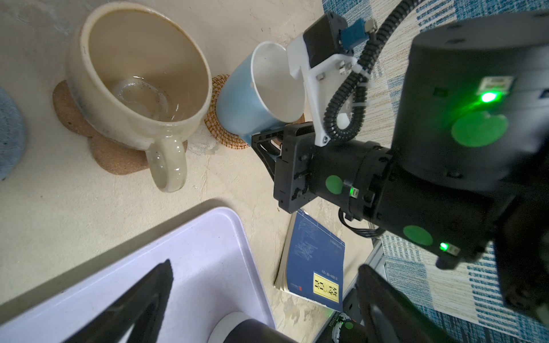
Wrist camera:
Find the gripper-frame vertical offset from the pointing axis to the light blue cup at [240, 103]. Give it in inches. Roughly is fine.

2 in up.

The woven rattan coaster at [218, 131] within 3.3 in of the fingers' ends? Return a boolean.

False

right of the claw: the tan flower-shaped coaster at [116, 161]? Return a boolean.

False

How much left-right adjustment before the fingers are lined up with the light blue cup at [240, 103], in inches? Roughly is fine.

1 in left.

How far forward is the tan flower-shaped coaster at [116, 161], measured from the fingertips along where the gripper points, in inches? Roughly is fine.

4 in.

how far forward must the claw go to be level with the light blue cup at [240, 103]
Give it in inches. Roughly is fine.

6 in.

